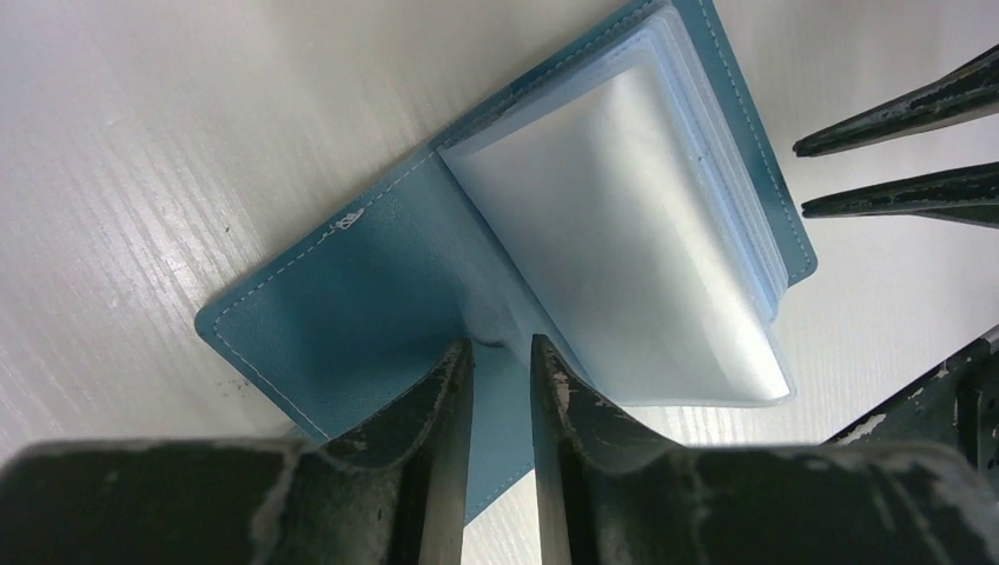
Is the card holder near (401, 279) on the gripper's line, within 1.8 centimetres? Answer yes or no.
no
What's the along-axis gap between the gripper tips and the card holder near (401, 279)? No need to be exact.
Approx. 0.01 metres.
